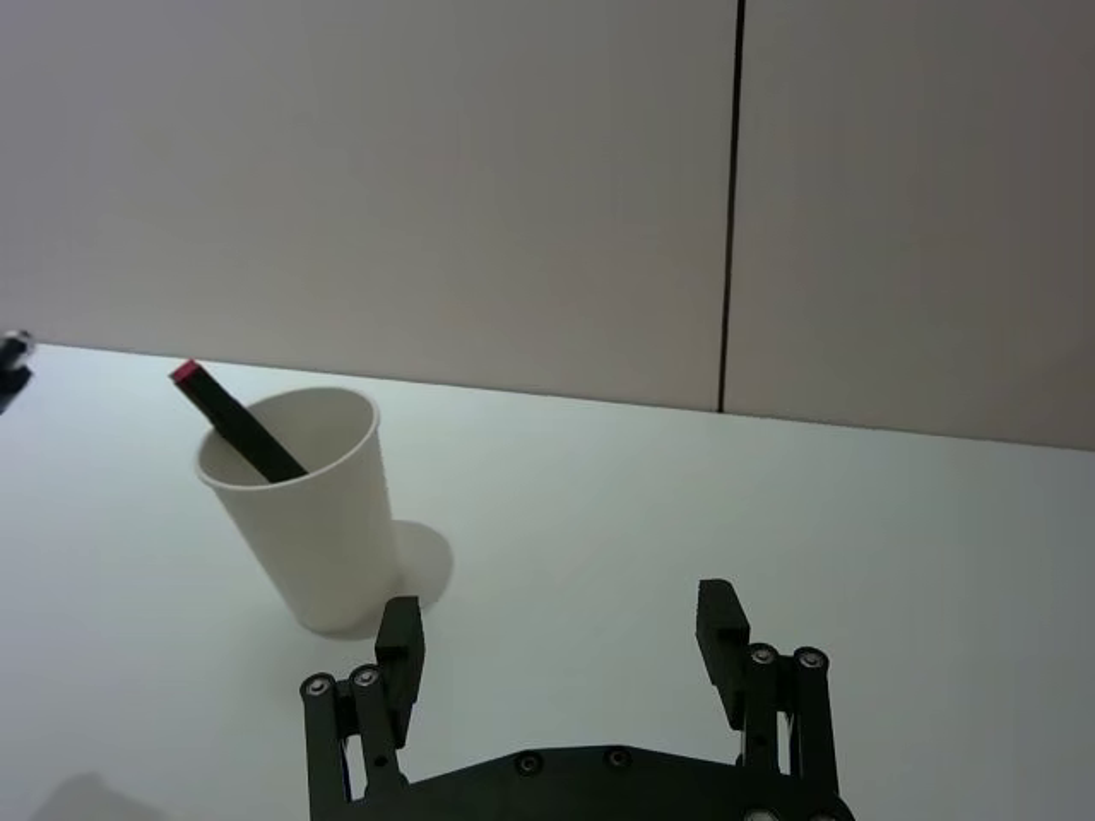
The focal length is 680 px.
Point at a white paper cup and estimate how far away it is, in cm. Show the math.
Pixel: (317, 529)
Edge pixels: (252, 548), (380, 459)
Size in the image = √((380 - 252)² + (548 - 459)²) = 156 px
Real size ≈ 7.5 cm
Distance = focal length × real size / size in the image = 680 × 7.5 / 156 = 32.7 cm
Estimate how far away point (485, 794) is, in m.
0.109
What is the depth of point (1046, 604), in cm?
34.2
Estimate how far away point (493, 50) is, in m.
0.412
